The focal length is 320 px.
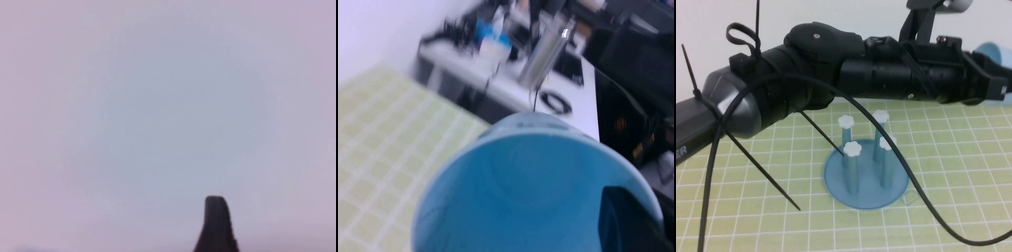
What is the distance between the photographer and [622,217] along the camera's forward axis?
9.1cm

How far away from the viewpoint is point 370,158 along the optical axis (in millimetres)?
536

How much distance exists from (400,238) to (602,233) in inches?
15.55

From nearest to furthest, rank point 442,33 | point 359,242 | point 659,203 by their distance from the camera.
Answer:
point 659,203 < point 359,242 < point 442,33

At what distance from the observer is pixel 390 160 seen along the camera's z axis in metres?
0.556

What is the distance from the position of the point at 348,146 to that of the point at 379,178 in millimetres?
80

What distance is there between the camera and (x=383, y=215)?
1.525 ft

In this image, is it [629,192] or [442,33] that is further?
[442,33]

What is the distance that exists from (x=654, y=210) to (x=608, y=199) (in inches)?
0.66

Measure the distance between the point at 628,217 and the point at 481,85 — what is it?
0.821 m

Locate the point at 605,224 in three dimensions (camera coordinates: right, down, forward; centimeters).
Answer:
(3.6, 3.3, 11.2)

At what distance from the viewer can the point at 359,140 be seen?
0.555 m

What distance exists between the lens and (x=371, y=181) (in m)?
0.500

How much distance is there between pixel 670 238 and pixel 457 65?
83.9cm

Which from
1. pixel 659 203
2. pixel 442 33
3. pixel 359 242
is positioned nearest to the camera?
pixel 659 203

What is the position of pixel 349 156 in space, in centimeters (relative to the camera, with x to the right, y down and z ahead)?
(-24.6, 4.5, 51.7)

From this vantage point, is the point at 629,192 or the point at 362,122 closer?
the point at 629,192

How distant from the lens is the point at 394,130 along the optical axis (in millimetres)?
619

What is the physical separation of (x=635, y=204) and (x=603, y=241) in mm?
24

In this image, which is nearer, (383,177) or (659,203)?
(659,203)

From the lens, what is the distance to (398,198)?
1.643 ft

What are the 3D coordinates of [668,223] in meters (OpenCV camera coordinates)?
(0.046, 0.026, 0.088)

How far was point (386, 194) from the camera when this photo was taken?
1.628 ft
